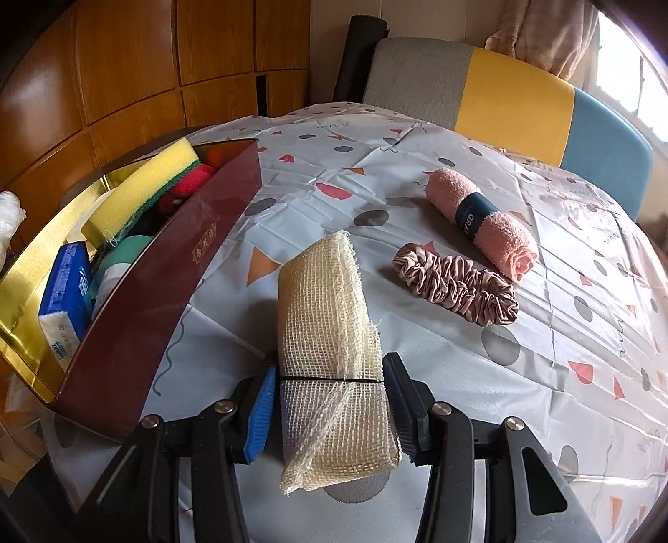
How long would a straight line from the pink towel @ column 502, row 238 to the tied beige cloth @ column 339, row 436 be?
6.7 in
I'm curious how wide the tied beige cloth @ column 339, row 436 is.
1.6 in
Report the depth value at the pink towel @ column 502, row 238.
6.2 in
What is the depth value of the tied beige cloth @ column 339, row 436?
3.1 in
